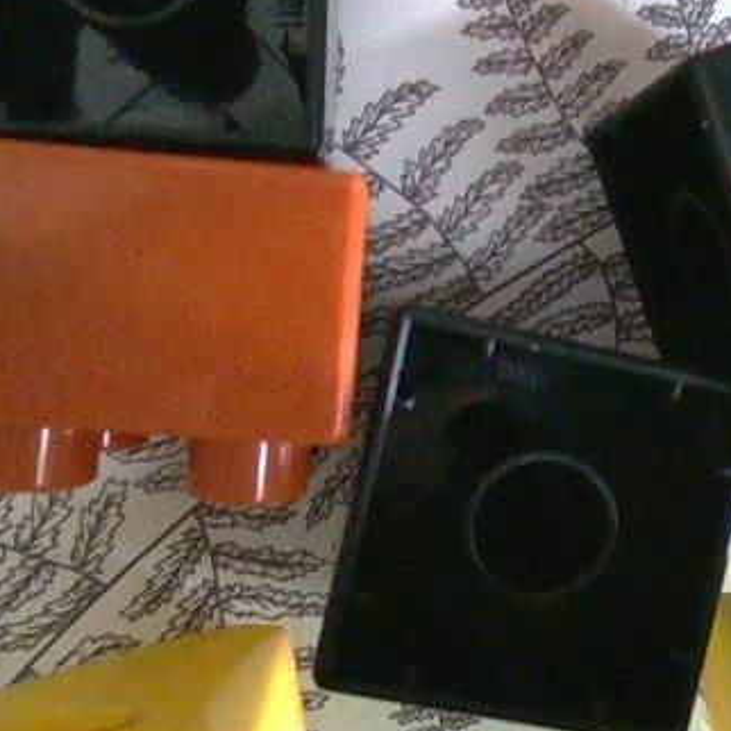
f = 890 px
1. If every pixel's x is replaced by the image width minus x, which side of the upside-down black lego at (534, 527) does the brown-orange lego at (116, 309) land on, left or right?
right
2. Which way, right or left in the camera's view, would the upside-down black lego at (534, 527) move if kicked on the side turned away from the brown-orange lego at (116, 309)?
left
